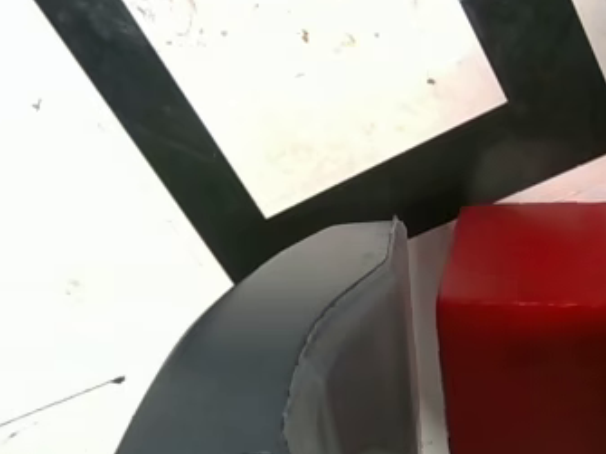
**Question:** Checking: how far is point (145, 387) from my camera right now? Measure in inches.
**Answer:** 8.0 in

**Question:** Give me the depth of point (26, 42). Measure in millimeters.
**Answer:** 167 mm

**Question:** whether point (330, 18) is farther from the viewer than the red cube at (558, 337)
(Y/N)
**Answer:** Y

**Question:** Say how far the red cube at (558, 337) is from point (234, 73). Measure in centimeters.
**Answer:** 8.7 cm

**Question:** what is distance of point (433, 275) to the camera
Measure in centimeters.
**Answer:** 16.0 cm

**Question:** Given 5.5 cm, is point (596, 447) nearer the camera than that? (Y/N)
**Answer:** N

